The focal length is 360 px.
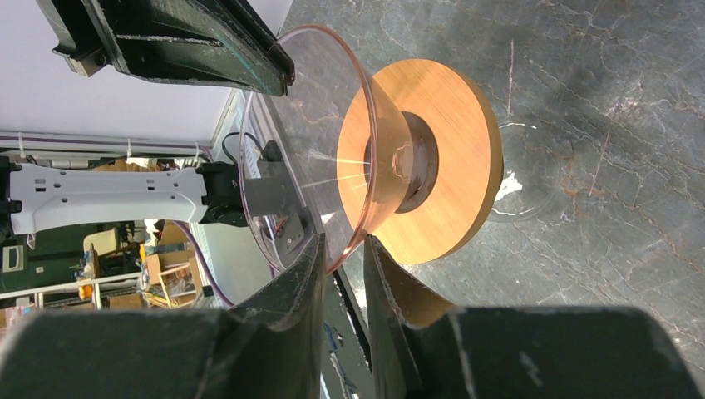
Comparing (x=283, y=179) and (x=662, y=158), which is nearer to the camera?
(x=283, y=179)

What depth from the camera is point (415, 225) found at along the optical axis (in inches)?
8.11

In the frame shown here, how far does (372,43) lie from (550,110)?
23.3cm

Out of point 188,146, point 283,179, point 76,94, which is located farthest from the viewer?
point 188,146

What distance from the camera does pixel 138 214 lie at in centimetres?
44.4

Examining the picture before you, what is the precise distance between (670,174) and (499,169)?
0.470ft

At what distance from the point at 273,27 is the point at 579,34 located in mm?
512

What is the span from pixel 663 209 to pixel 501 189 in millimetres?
112

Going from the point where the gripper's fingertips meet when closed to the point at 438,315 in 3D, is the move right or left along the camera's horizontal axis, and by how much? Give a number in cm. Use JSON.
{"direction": "right", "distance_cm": 1.9}

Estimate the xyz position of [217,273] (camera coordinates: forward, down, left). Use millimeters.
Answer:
(898, 183, 336)

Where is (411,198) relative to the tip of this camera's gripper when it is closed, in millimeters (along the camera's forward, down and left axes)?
(57, -19, -37)

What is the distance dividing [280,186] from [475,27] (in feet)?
0.824

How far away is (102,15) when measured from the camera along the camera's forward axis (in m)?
0.158

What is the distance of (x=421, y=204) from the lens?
7.95 inches

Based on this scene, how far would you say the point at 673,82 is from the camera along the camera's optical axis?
225 mm

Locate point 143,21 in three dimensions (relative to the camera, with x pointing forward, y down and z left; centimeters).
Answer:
(17.2, -8.7, 10.1)

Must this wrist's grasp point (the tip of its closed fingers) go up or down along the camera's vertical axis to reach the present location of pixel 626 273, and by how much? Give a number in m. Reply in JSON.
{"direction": "down", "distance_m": 0.034}

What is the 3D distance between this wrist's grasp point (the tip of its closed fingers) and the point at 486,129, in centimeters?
8.7

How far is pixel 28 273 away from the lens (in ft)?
13.712

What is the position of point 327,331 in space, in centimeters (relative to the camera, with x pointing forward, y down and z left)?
(52.8, 19.3, 3.4)

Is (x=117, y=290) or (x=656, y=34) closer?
(x=656, y=34)

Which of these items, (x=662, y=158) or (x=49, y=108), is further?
(x=49, y=108)

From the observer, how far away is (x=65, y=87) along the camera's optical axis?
0.627 m

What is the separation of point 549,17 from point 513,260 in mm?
199

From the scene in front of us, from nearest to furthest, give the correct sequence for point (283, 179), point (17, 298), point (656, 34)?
point (283, 179) → point (656, 34) → point (17, 298)

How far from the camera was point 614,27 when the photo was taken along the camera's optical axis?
247 mm

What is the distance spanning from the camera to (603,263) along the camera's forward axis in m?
0.259
